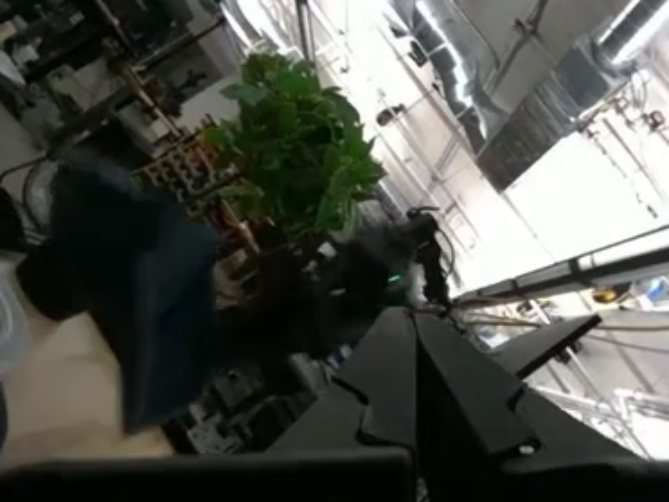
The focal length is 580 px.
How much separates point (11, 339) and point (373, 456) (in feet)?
0.822

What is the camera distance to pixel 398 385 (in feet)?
0.246

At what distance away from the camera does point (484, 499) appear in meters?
0.064

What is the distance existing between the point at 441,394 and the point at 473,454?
13 millimetres

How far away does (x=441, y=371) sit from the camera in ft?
0.263

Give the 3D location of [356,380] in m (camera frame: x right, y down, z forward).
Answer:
(0.003, 0.017, 0.077)

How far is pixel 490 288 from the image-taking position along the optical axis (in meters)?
4.704

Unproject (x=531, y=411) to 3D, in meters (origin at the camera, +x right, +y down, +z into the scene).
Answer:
(0.023, 0.019, 0.068)

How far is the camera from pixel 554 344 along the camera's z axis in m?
1.057

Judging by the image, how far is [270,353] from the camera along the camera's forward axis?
0.527 meters

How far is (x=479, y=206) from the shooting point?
485.4cm

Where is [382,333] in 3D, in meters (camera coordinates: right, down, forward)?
(0.008, 0.013, 0.094)

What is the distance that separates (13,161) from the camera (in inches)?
110.22

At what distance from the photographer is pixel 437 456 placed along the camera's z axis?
81 mm
